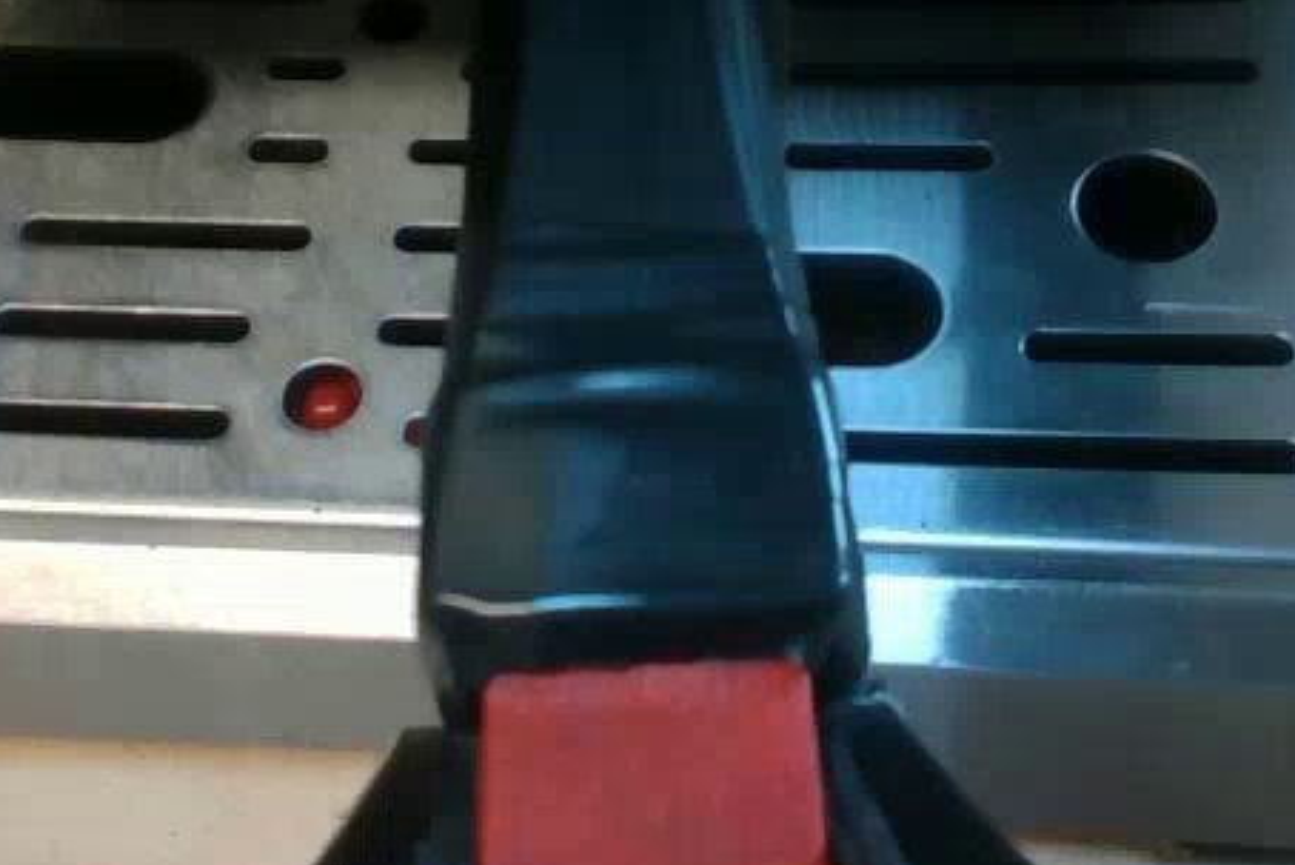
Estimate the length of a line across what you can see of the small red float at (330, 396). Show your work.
Actual size ≈ 1.1 cm
Opposite edges: (286, 396), (363, 396)
Size in the image = 363 − 286 = 77 px
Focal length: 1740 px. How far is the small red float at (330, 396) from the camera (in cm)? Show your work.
Distance = focal length × actual size / size in the image = 1740 × 1.1 / 77 = 24.9 cm
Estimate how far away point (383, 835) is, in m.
0.091
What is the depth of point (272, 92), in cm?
26.6
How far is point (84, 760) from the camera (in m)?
0.273
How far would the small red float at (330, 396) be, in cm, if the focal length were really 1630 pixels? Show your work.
Distance = focal length × actual size / size in the image = 1630 × 1.1 / 77 = 23.3 cm
